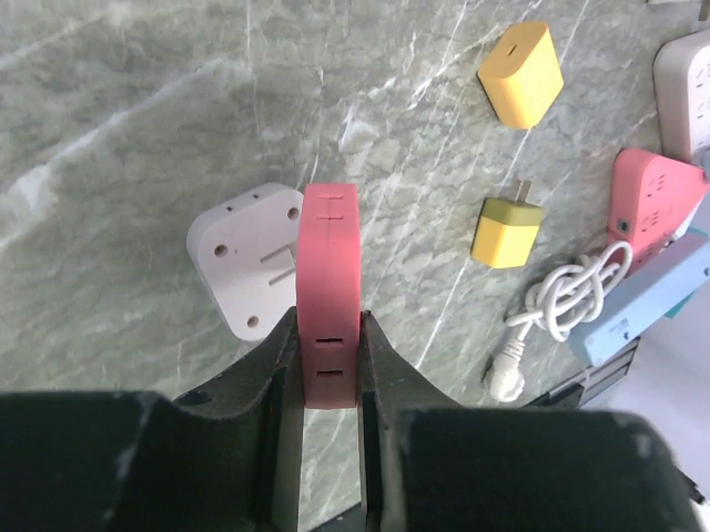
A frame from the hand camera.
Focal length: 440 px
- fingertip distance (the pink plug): 3.7 cm
